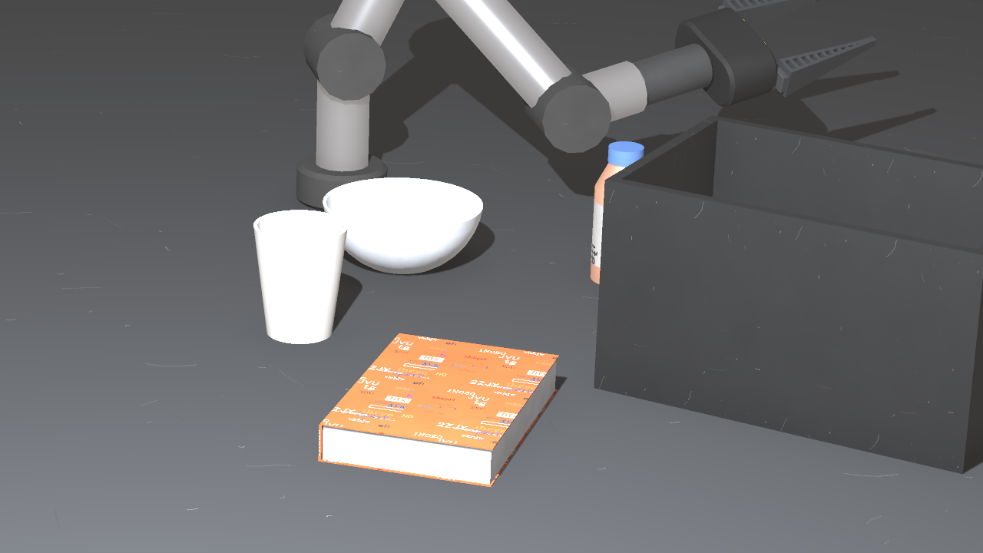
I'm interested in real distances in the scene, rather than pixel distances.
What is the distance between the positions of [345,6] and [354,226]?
0.250 metres

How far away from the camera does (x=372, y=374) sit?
2.134 metres

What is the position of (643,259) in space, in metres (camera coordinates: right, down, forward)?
(0.115, -0.013, 2.147)

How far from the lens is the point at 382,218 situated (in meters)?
2.491

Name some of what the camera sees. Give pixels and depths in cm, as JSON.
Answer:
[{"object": "cup", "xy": [299, 273], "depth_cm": 223.6}]

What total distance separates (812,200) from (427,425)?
16.46 inches

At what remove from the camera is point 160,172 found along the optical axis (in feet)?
8.719

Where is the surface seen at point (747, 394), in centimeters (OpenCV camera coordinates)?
(19.3, 8.9, 213.9)

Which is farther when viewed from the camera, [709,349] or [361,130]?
[361,130]

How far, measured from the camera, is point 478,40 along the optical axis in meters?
2.514

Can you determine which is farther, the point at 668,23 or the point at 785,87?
the point at 668,23

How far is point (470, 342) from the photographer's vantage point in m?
2.281

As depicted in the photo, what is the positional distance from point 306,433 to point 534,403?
0.568ft

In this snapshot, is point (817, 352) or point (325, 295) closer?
point (817, 352)

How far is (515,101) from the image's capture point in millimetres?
2913

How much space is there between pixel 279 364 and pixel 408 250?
206 millimetres

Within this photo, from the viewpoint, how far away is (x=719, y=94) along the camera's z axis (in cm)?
257.9

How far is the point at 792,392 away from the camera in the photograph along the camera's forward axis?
2121 millimetres
